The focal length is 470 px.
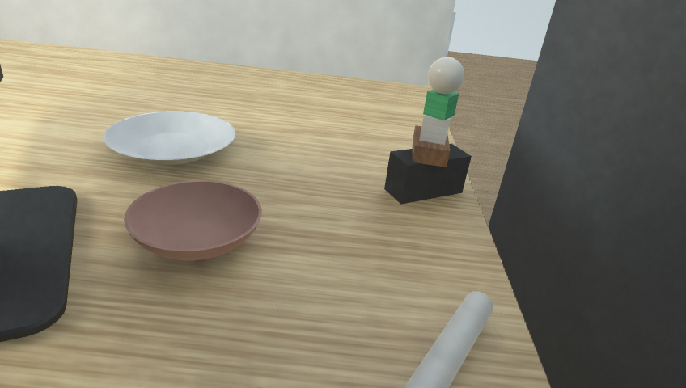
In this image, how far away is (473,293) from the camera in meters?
0.399

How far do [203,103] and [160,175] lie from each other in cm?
26.6

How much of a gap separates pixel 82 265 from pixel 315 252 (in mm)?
211

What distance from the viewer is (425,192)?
22.62 inches

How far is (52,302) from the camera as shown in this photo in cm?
36.2

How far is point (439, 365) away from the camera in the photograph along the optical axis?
325 millimetres

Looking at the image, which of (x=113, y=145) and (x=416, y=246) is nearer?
(x=416, y=246)

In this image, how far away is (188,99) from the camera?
0.807 metres

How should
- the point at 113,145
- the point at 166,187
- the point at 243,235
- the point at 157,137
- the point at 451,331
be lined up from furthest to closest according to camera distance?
the point at 157,137, the point at 113,145, the point at 166,187, the point at 243,235, the point at 451,331

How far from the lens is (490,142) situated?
2598 millimetres

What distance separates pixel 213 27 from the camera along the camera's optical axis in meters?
0.990

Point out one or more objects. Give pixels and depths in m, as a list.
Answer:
- ball (446, 75): 0.501 m
- cube (440, 104): 0.526 m
- block (434, 130): 0.542 m

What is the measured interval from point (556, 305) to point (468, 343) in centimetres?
53.2

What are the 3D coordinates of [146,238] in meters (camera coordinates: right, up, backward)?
(-0.186, -0.042, -0.440)

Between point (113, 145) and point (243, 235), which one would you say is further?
point (113, 145)

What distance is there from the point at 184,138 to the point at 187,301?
0.331 m

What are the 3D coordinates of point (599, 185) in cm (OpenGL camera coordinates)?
(38.9, 1.3, -71.0)

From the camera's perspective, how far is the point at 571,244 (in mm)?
773
